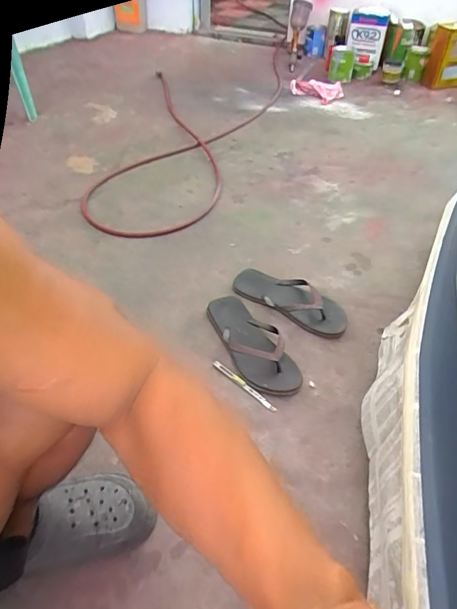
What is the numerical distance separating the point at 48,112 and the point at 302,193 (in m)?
1.020

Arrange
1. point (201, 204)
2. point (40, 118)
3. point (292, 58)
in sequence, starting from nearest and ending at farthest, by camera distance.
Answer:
point (201, 204) → point (40, 118) → point (292, 58)

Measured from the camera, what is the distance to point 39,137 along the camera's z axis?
1.606 meters

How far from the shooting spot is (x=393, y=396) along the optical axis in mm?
636

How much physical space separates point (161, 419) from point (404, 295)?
822 mm

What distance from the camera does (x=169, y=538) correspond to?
2.119ft

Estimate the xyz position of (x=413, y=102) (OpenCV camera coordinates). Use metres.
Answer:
(0.721, -0.786, 1.750)

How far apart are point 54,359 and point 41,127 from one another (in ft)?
5.299

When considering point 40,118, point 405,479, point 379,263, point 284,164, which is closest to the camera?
point 405,479

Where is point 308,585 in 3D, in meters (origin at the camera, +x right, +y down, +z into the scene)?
(0.046, 0.162, 0.259)

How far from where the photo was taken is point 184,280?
106.0 cm

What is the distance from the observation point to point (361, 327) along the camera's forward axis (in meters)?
0.958

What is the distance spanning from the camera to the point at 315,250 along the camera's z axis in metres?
1.128

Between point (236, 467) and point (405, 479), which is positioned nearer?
point (236, 467)

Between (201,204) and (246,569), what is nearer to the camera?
(246,569)

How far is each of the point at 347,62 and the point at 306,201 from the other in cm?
93.9

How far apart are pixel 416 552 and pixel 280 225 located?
2.816 ft

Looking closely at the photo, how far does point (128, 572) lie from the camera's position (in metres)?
0.606

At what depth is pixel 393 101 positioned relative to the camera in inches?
70.70

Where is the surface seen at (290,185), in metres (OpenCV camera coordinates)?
(0.183, -0.351, 1.326)

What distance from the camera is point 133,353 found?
1.060ft

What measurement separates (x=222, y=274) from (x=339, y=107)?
1.056m

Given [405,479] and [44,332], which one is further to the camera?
[405,479]
